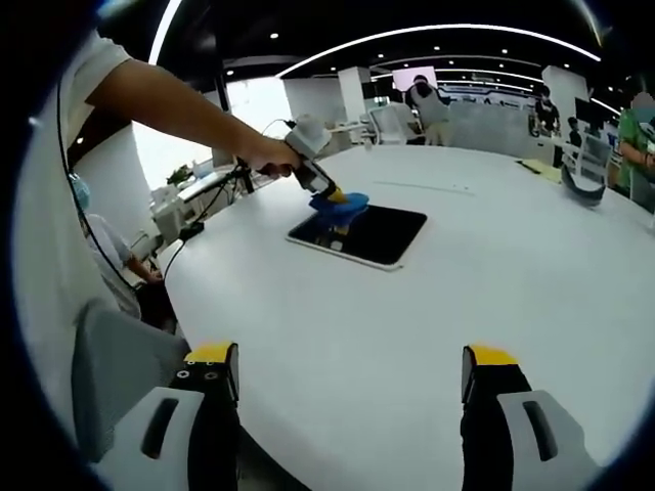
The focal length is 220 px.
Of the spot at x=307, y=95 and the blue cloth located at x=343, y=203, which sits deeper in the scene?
spot at x=307, y=95
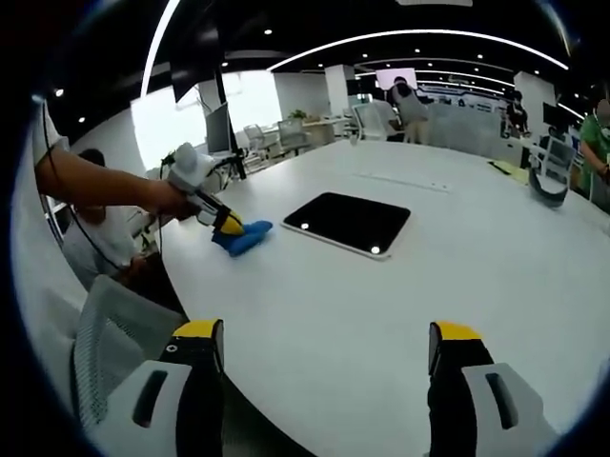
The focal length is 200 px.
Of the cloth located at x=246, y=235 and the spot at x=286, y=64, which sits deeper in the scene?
spot at x=286, y=64
